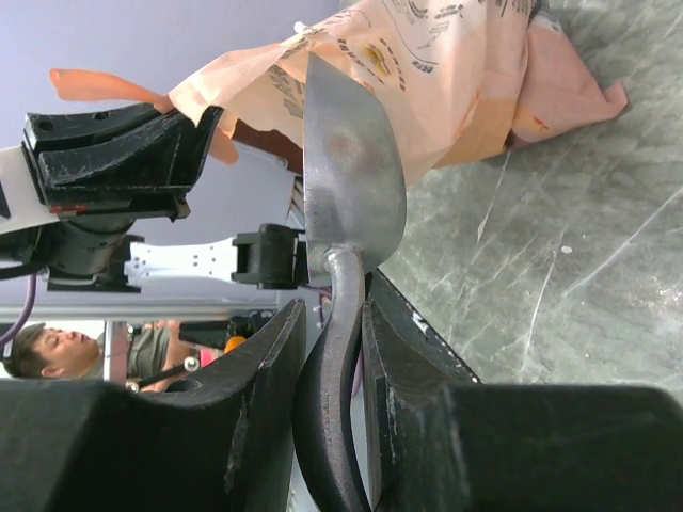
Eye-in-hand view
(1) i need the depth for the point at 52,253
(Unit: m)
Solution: Roughly 0.340 m.
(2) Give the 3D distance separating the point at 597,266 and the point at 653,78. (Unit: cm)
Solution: Roughly 11.5 cm.
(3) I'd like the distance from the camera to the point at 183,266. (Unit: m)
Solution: Roughly 0.586 m.
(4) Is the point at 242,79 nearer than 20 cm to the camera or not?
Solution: No.
